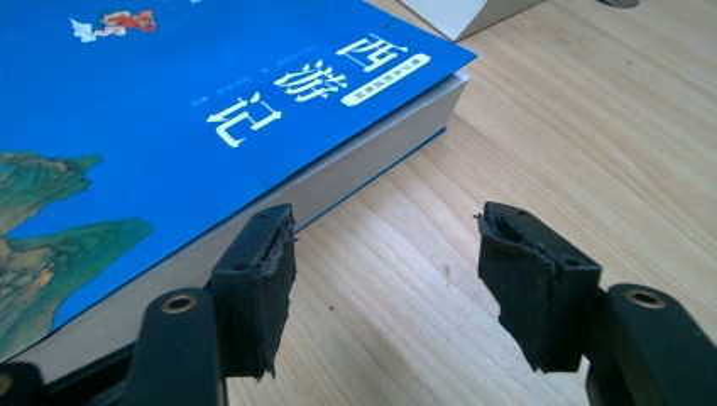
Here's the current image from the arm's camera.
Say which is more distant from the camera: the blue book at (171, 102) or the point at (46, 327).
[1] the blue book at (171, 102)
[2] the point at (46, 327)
[1]
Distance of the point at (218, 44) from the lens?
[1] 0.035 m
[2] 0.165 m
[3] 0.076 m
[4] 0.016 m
[2]
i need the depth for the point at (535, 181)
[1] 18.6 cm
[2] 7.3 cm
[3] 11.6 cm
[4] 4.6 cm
[1]
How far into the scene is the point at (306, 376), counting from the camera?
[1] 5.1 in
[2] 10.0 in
[1]
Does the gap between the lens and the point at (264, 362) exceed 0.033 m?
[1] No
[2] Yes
[2]
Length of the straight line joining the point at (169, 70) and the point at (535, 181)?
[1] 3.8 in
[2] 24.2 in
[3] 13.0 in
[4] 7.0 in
[4]
